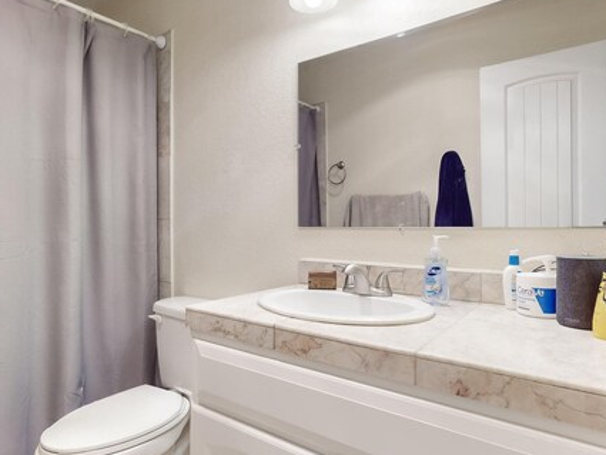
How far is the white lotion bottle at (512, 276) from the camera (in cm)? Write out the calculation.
Edge pixels: (515, 249), (508, 308)
Physical span: about 14.8 cm
Apparent span = sqrt((515 - 508)^2 + (308 - 249)^2) = 59 px
Focal length: about 400 px
Depth = focal length * physical span / apparent span = 400 * 14.8 / 59 = 100.3 cm
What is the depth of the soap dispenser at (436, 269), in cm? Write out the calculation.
Edge pixels: (436, 234), (436, 305)
Physical span: about 19.1 cm
Apparent span = 305 - 234 = 71 px
Depth = focal length * physical span / apparent span = 400 * 19.1 / 71 = 107.6 cm
